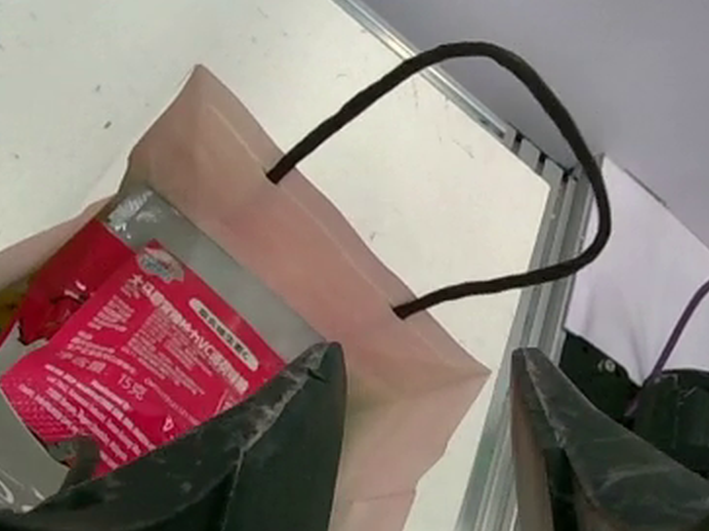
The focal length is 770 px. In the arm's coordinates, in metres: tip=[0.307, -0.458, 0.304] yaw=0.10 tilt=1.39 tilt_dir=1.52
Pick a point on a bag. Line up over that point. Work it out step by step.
Bag: at (377, 317)
Going straight down, the gripper lands at: (57, 519)
Offset right in the image ≈ 0.040 m
Offset up in the image ≈ 0.045 m
Image right, in the arm's axes = (cos(yaw), sin(yaw)) = (cos(0.10), sin(0.10)) = (0.995, 0.100)
Image up, in the arm's axes = (-sin(yaw), cos(yaw)) = (-0.100, 0.995)
Move = offset right × image right + offset up × image up = 0.040 × (0.995, 0.100) + 0.045 × (-0.100, 0.995) = (0.035, 0.049) m
New position = tip + move = (0.307, -0.458) + (0.035, 0.049) = (0.342, -0.409) m
Distance to move = √(0.035² + 0.049²) = 0.060 m
Lined up before the move (within 0.02 m)? 0.060 ≥ 0.02, so no
